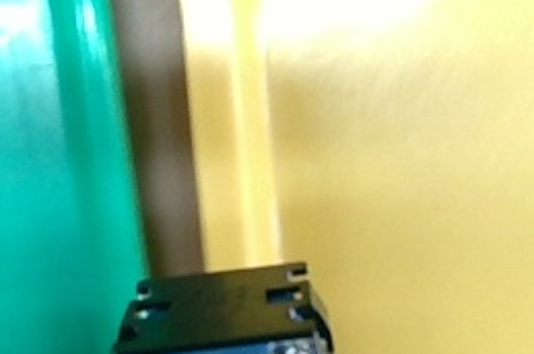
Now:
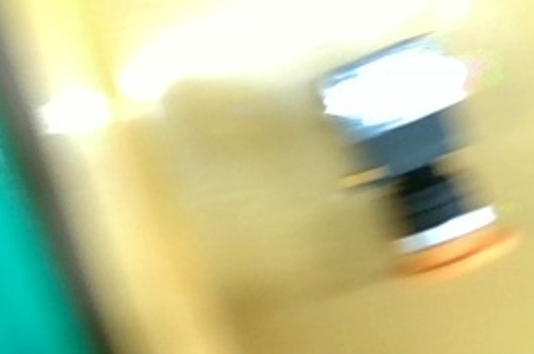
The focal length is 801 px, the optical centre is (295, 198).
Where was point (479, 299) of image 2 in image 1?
out of view
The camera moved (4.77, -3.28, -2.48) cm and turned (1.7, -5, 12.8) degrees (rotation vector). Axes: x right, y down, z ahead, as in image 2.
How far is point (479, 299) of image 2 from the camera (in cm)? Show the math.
In image 1: out of view, so can't triangulate
Depth by eye ≈ 29.8 cm
